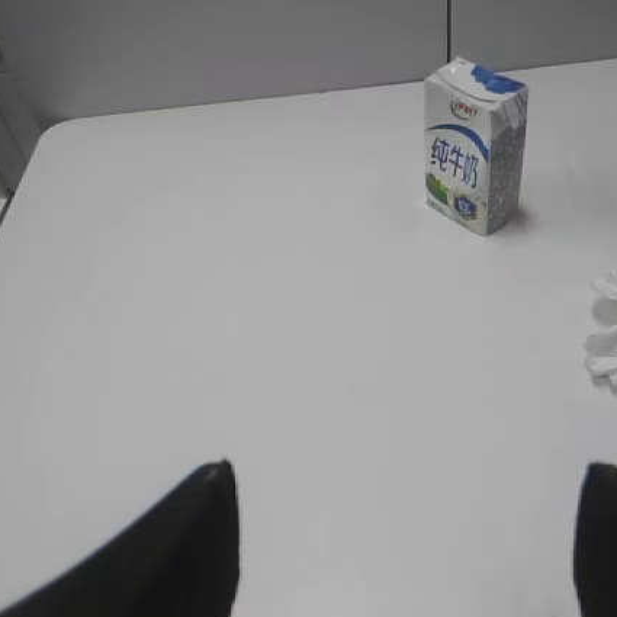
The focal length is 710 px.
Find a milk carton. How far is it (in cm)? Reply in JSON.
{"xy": [474, 108], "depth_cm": 45.0}
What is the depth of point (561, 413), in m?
0.40
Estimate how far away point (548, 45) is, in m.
0.67
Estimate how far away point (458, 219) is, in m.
0.52
